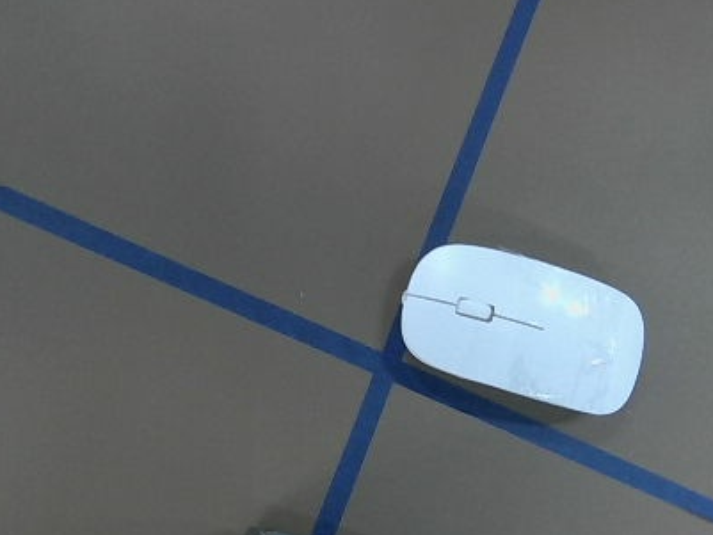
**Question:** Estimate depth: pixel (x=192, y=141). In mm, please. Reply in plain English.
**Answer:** The camera is separated from pixel (x=192, y=141) by 339 millimeters.

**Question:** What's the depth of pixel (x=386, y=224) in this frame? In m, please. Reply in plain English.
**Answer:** From the lens, pixel (x=386, y=224) is about 0.363 meters away.

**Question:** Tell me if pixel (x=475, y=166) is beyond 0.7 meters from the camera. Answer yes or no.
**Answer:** no

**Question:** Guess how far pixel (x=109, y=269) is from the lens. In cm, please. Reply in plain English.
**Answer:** In this image, the depth of pixel (x=109, y=269) is roughly 32.4 centimeters.

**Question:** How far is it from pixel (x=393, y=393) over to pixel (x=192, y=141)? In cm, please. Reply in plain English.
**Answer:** distance from pixel (x=393, y=393) to pixel (x=192, y=141) is roughly 13.7 centimeters

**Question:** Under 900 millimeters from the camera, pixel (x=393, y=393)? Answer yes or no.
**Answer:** yes

